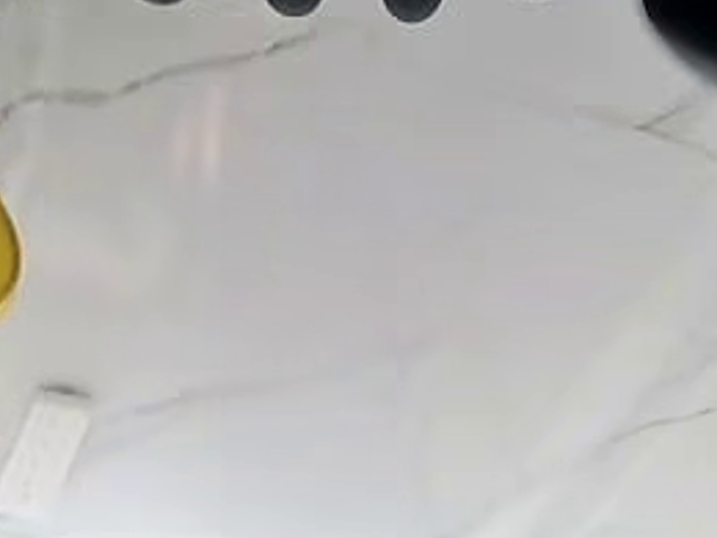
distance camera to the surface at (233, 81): 81.8 cm
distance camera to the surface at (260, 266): 95.3 cm
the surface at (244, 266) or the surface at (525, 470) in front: The surface at (244, 266)
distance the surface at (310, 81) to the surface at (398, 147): 11.7 cm
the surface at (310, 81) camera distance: 82.6 cm
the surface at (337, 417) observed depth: 109.9 cm
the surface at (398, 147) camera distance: 87.7 cm
